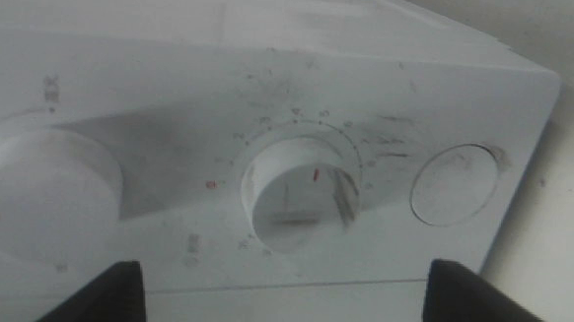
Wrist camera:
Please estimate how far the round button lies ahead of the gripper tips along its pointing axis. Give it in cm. 6.8 centimetres
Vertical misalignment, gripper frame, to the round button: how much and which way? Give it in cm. up: 0.2 centimetres
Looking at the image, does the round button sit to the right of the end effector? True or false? true
